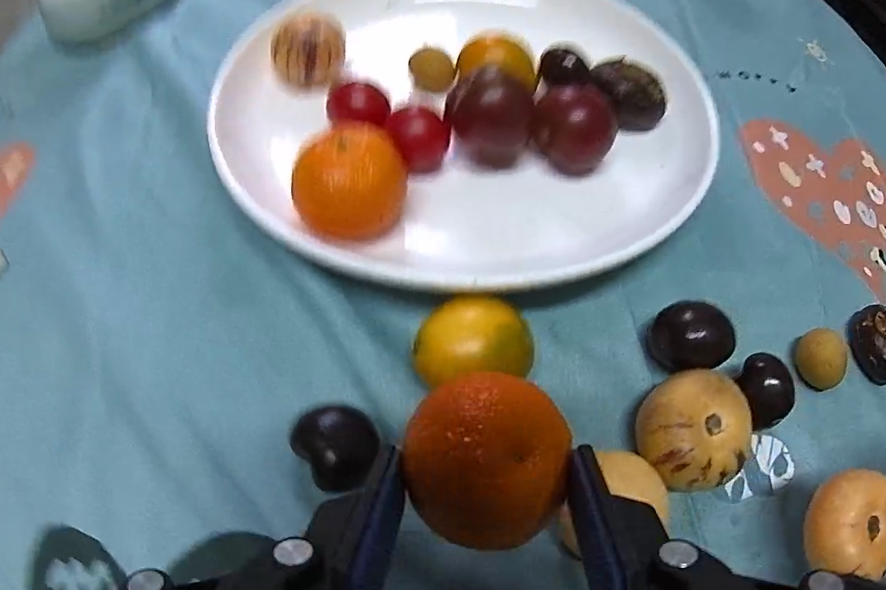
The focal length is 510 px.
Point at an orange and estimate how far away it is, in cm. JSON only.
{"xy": [486, 459], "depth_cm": 10.8}
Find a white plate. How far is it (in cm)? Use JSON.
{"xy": [468, 249], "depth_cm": 20.7}
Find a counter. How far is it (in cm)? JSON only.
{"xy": [112, 341], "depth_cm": 17.3}
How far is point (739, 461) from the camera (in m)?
0.160
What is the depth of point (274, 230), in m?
0.171
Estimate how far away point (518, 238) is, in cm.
21.2
